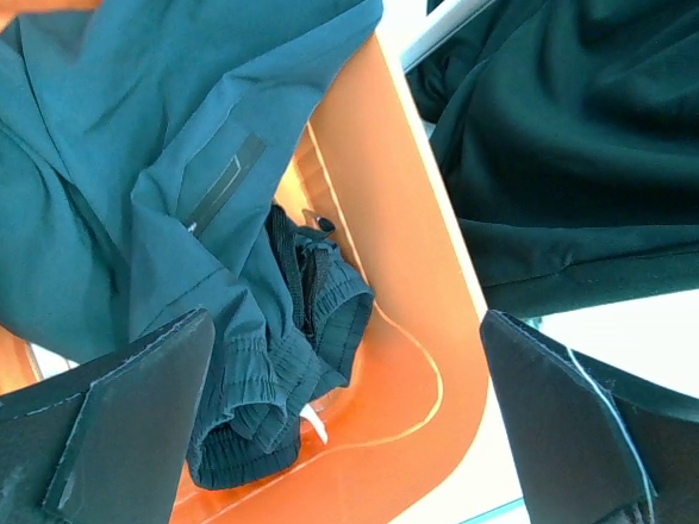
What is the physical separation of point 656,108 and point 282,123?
9.00 inches

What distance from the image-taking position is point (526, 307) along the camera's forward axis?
11.93 inches

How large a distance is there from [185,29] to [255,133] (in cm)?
7.3

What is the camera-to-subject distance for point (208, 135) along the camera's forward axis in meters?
0.281

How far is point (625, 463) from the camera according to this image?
0.238 feet

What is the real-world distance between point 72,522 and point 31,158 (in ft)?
0.895

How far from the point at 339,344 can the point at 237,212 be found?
0.132m

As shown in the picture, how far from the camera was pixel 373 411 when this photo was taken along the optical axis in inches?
13.59

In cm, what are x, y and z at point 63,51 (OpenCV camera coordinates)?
(-17.5, -12.8, 28.2)

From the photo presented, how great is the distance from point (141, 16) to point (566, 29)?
0.287m

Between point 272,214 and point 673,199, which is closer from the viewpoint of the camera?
point 673,199

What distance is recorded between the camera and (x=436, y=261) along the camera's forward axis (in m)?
0.289

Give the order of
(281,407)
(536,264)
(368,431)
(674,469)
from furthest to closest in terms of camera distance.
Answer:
(368,431) → (536,264) → (281,407) → (674,469)

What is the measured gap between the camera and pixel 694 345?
2.079 feet

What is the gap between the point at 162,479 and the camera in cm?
11.0

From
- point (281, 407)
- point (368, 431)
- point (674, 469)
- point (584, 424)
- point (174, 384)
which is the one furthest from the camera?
point (368, 431)

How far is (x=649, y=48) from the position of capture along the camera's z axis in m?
0.281

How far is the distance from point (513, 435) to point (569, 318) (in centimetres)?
46.0

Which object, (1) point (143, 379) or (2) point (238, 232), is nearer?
(1) point (143, 379)

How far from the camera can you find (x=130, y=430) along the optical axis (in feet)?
0.308

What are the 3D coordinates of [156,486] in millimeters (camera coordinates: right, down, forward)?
(-44, 52, 107)

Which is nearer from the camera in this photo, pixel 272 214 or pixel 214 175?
pixel 214 175

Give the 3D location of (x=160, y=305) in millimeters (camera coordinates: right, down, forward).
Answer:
(-107, 25, 264)
